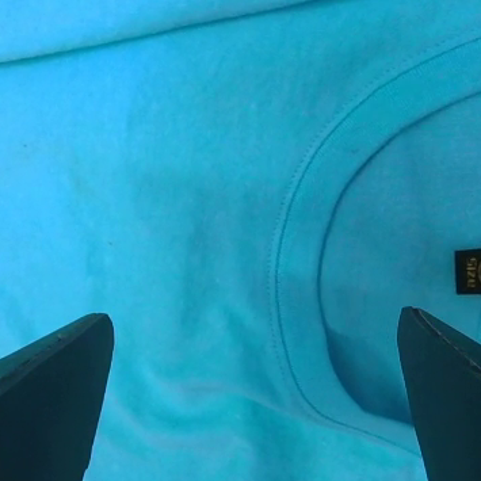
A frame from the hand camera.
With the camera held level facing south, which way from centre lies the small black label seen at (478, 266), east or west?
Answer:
West
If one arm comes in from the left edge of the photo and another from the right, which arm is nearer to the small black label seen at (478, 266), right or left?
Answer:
Right
